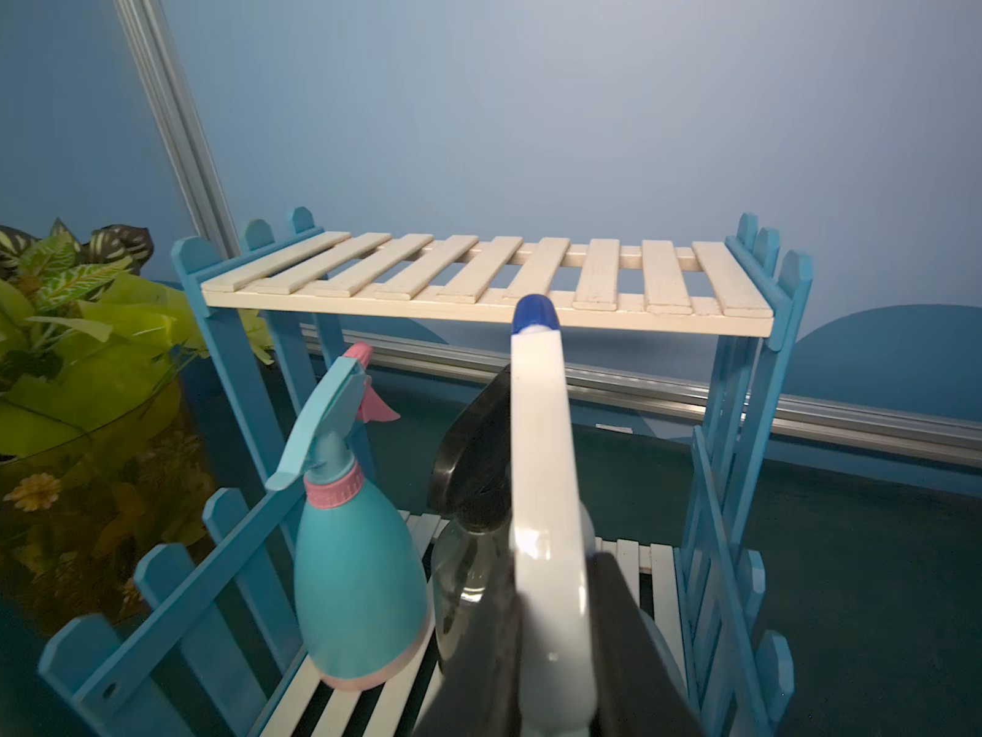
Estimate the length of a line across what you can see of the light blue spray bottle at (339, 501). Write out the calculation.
Real size ≈ 20.6 cm
Edges: (318, 383), (374, 686)
Apparent size = √((374 − 318)² + (686 − 383)²) = 308 px
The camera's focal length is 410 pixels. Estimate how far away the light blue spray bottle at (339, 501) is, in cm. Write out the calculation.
Depth = focal length × real size ÷ apparent size = 410 × 20.6 ÷ 308 = 27.4 cm
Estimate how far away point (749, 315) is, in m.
0.18
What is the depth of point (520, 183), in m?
0.47
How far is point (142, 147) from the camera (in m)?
0.57
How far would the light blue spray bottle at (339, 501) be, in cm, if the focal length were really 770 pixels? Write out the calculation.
Depth = focal length × real size ÷ apparent size = 770 × 20.6 ÷ 308 = 51.5 cm
